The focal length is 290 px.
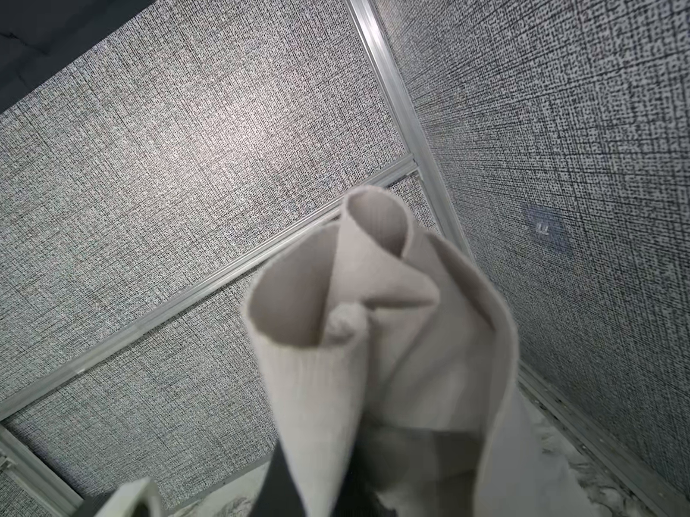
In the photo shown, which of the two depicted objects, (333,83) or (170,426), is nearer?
(333,83)

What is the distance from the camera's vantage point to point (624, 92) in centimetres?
25.2

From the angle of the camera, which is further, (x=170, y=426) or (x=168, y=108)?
(x=170, y=426)

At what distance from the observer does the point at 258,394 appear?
0.775 metres

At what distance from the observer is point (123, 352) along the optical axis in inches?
26.69

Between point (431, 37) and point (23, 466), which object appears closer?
point (431, 37)

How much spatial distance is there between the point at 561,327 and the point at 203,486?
95.6cm

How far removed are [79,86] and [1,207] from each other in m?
0.300

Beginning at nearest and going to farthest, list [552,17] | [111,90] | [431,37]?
1. [552,17]
2. [431,37]
3. [111,90]

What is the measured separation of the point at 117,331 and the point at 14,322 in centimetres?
22.9

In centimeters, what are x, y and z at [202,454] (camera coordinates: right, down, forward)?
(-40.8, 52.2, 80.0)

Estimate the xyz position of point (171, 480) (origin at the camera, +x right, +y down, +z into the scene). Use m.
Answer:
(-0.506, 0.602, 0.809)

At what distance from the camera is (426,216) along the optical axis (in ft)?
2.267

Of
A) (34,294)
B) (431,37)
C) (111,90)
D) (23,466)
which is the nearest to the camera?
(431,37)

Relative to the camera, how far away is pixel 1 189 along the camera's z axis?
1.710 ft

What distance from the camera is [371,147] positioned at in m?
0.624

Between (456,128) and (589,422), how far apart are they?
548 millimetres

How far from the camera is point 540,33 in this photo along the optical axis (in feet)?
0.929

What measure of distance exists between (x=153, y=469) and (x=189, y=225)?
689mm

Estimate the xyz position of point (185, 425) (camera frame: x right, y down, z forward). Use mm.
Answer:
(-441, 430, 767)

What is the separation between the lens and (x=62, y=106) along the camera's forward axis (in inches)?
19.73

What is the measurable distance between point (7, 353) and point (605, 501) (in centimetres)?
119.2

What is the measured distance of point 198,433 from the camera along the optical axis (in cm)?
78.0
